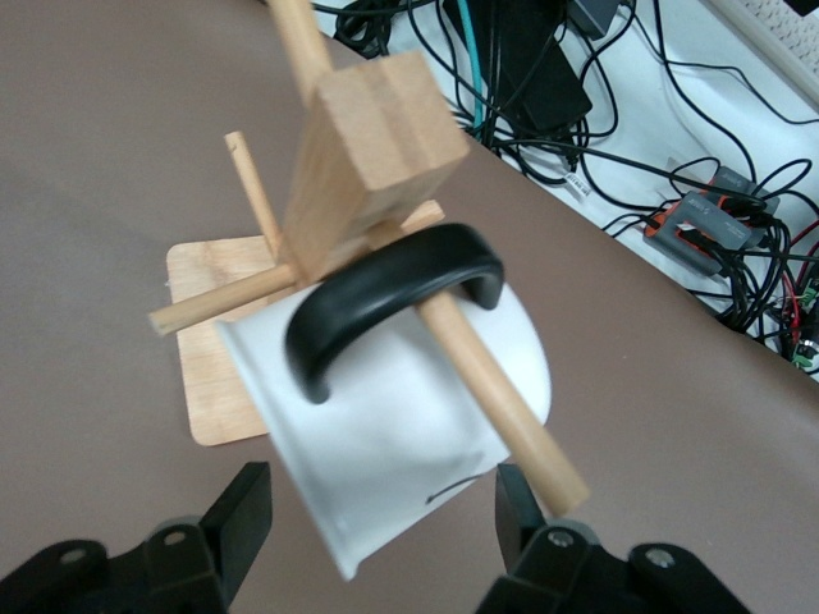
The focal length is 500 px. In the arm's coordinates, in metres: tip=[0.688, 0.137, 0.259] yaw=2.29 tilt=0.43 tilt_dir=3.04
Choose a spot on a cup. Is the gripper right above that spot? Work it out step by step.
Cup: at (411, 424)
Going straight down, the gripper lands at: (382, 499)
Gap right in the picture ~ -0.001 m
Gap up in the picture ~ 0.025 m
Picture right, in the arm's axes = (cos(yaw), sin(yaw)) = (cos(2.29), sin(2.29)) = (-0.659, 0.752)
Picture up, in the arm's axes = (-sin(yaw), cos(yaw)) = (-0.752, -0.659)
Move = gap right * picture right + gap up * picture up = -0.001 * (-0.659, 0.752) + 0.025 * (-0.752, -0.659) = (-0.018, -0.017) m
Goal = tip + move = (0.688, 0.137) + (-0.018, -0.017) = (0.670, 0.120) m
Length of the move = sqrt((-0.018)**2 + (-0.017)**2) = 0.025 m
Lined up (within 0.02 m)? 0.025 >= 0.02, so no
